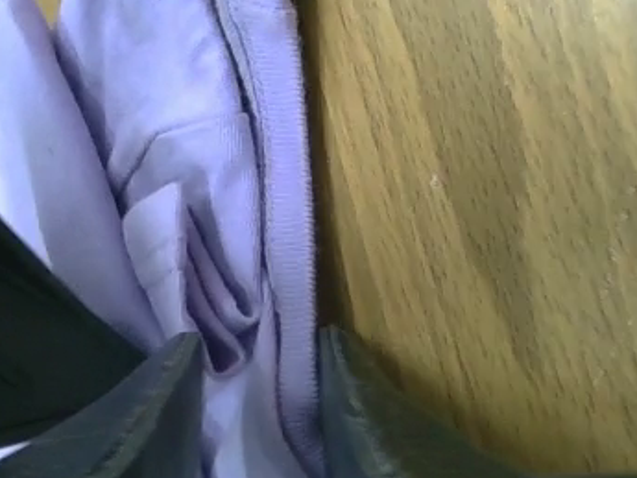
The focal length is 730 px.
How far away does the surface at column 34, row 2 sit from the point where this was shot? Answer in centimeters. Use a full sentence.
From where the picture was taken, the surface at column 34, row 2 is about 22.8 cm away.
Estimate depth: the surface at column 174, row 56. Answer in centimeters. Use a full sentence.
Looking through the camera, the surface at column 174, row 56 is about 17.2 cm away.
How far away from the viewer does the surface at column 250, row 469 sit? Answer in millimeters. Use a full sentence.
Along the camera's viewing axis, the surface at column 250, row 469 is 151 mm out.
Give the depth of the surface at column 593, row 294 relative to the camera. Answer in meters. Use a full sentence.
Relative to the camera, the surface at column 593, row 294 sits at a depth of 0.105 m.
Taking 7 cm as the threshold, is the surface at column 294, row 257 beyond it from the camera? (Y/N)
Y
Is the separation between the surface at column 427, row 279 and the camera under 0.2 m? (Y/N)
Y
